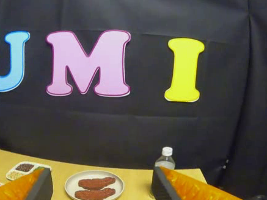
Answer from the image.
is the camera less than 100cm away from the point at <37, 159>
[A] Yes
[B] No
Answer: A
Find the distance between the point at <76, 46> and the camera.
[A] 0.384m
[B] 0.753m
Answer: B
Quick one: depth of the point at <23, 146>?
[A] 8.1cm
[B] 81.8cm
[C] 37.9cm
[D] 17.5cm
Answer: B
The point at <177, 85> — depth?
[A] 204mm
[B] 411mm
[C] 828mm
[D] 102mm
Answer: C
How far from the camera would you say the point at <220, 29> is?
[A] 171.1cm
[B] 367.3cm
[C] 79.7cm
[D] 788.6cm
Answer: C
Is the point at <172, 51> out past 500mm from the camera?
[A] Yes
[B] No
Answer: A
